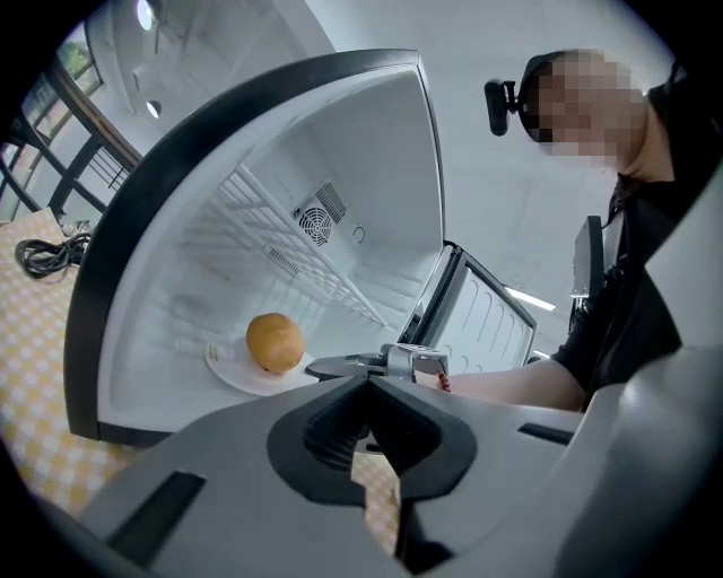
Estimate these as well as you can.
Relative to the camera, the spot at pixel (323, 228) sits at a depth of 354mm.
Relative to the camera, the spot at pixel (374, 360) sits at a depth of 212mm.
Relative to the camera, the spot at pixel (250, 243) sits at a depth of 253mm.
